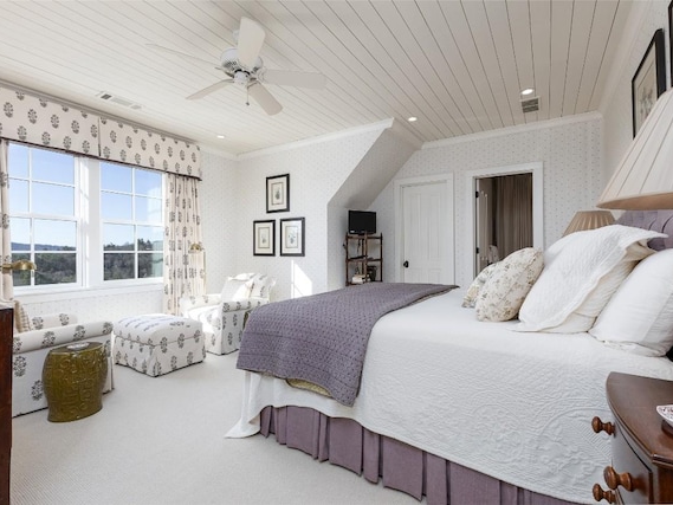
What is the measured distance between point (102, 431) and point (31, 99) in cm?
319

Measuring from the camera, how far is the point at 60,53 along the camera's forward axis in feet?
8.77

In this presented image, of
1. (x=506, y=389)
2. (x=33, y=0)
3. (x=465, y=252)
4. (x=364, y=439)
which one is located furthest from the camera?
(x=465, y=252)

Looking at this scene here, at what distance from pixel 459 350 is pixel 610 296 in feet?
1.96

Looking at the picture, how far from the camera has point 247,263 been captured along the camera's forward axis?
5489 mm

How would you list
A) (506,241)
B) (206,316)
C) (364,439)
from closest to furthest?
(364,439)
(206,316)
(506,241)

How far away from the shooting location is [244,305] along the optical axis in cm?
392

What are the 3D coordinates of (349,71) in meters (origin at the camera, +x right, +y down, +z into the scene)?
(0.11, -1.57, 2.93)

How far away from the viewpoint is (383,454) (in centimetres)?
163

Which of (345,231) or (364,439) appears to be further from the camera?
(345,231)

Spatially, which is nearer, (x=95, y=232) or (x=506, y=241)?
(x=95, y=232)

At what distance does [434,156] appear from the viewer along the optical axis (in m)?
4.80

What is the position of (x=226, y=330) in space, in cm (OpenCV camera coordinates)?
(-121, 86, 373)

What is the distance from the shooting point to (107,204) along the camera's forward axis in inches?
160

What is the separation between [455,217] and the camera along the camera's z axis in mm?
4605

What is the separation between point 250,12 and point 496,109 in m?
2.75

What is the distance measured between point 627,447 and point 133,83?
4.00 m

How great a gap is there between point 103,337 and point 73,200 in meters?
1.97

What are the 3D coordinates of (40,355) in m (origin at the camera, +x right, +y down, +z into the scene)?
(-2.08, 0.72, 2.38)

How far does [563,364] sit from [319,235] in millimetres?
3707

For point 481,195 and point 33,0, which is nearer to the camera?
point 33,0

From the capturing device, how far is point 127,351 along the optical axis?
3.29 metres

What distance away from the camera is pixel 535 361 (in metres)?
1.21
